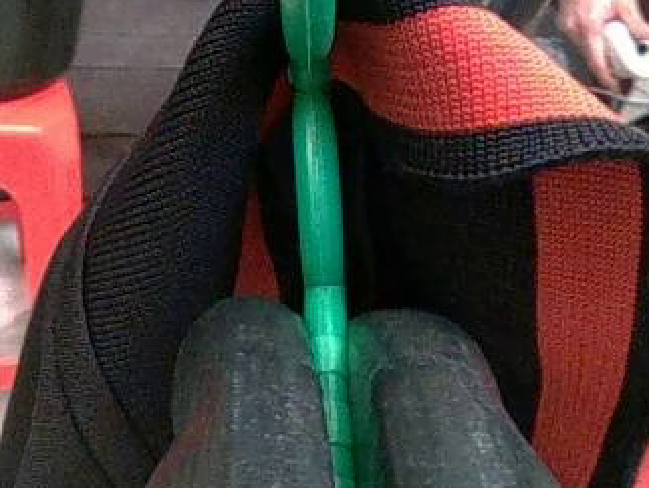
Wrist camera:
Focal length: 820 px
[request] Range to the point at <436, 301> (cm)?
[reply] Roughly 10.5 centimetres from the viewpoint.
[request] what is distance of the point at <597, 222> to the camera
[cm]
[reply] Estimated at 9.0 centimetres.
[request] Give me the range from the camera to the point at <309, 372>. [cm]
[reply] Close to 8.0 centimetres.
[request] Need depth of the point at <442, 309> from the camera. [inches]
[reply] About 4.1 inches.
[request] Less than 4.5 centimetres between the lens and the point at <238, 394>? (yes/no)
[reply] no
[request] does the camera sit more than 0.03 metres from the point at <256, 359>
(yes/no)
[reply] yes
